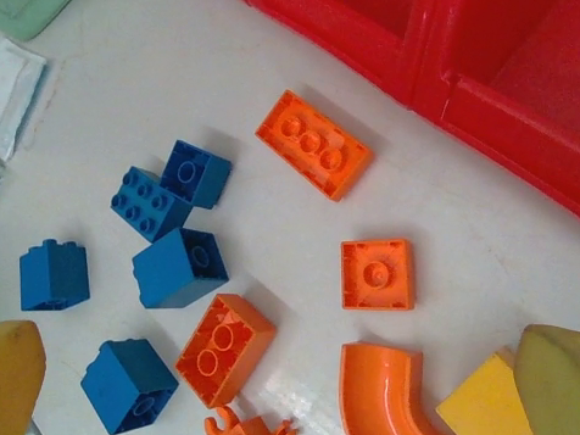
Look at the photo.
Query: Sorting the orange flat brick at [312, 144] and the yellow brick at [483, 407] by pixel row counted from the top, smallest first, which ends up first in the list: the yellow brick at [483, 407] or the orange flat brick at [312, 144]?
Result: The orange flat brick
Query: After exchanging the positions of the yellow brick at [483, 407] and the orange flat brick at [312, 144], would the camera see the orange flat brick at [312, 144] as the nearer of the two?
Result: Yes
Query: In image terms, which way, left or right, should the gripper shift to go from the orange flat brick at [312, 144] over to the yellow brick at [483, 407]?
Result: Right
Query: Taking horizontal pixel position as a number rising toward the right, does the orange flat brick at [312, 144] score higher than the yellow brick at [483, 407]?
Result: No
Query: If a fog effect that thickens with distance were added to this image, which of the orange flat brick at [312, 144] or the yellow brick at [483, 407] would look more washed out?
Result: The orange flat brick
